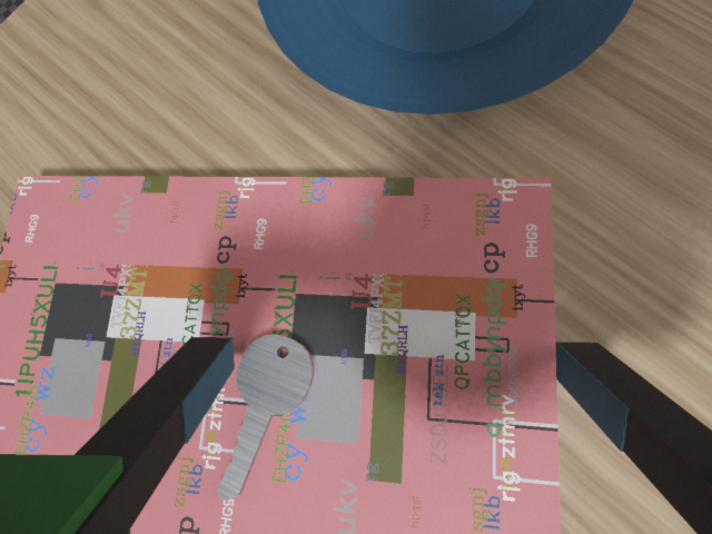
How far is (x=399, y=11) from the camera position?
0.193 meters

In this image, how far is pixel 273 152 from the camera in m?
0.191

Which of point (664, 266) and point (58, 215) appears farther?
point (58, 215)

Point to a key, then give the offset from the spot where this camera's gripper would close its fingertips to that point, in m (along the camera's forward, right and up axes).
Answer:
(265,398), offset (0.001, -0.042, -0.015)

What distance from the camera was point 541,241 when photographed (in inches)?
6.10

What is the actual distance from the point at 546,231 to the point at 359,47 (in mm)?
104

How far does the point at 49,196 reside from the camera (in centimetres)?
18.7

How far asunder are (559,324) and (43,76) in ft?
0.824

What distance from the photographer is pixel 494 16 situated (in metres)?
0.186

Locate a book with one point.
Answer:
(332, 277)

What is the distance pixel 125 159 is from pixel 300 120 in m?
0.079

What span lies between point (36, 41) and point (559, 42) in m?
0.238

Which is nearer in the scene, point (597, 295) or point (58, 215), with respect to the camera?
point (597, 295)

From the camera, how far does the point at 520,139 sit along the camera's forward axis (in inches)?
6.96

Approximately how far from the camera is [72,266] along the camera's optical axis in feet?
0.585

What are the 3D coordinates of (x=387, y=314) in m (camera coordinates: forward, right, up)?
(0.157, 0.011, -0.016)

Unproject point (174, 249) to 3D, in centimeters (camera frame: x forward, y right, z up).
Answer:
(17.4, -6.9, 0.7)

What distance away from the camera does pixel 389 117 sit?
187 mm
